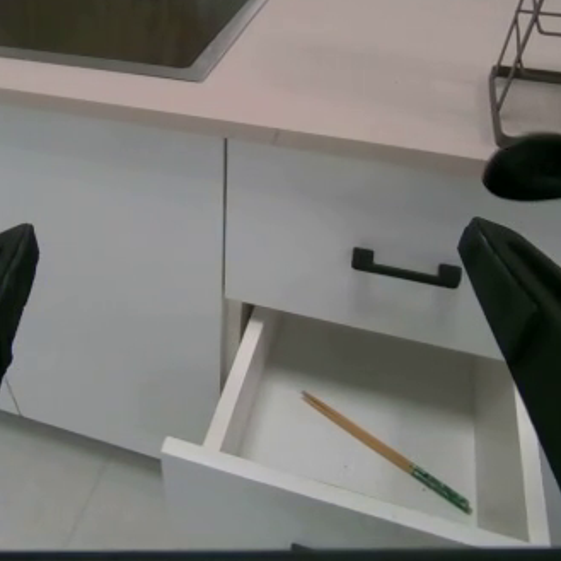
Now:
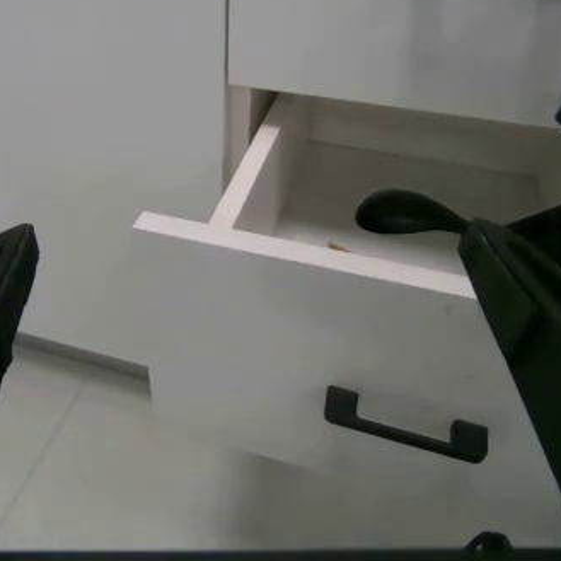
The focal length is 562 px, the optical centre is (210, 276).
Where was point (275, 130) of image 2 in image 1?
[260, 324]
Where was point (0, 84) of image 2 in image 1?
[51, 277]
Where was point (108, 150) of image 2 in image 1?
[133, 325]
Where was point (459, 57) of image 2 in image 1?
[388, 304]
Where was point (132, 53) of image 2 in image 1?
[154, 273]
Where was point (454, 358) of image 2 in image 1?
[370, 542]
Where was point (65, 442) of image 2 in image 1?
[93, 517]
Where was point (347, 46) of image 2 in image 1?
[310, 289]
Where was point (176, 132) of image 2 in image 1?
[186, 320]
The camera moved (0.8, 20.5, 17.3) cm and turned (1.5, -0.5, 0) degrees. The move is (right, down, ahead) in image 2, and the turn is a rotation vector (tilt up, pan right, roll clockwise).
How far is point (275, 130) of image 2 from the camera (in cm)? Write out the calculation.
Same point in image 1: (260, 324)
Lens distortion: small
Corrected for the turn = (260, 324) rotated by (-1.5, 0.5, 0) degrees = (265, 339)
Parallax in y = 339 - 130 = 209 px
Pixels from centre = 339 - 276 = 63 px
Depth = (focal length * move down - pixels from centre * move ahead) / parallax = (562 * 20.5 - 63 * 17.3) / 209 = (11521 - 1089.9) / 209 = 10431.1 / 209 = 49.9 cm
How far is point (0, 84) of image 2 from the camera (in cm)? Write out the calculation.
Same point in image 1: (51, 277)
Lens distortion: small
Corrected for the turn = (51, 277) rotated by (-1.5, 0.5, 0) degrees = (56, 292)
Parallax in y = 292 - 84 = 208 px
Pixels from centre = 292 - 276 = 16 px
Depth = (focal length * move down - pixels from centre * move ahead) / parallax = (562 * 20.5 - 16 * 17.3) / 208 = (11521 - 276.8) / 208 = 11244.2 / 208 = 54.1 cm
